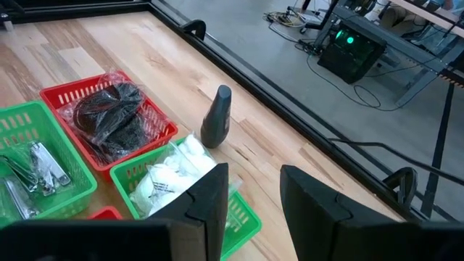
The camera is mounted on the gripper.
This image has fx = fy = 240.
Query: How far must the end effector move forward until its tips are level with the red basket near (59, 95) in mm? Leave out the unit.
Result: 223
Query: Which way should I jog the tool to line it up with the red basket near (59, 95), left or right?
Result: left
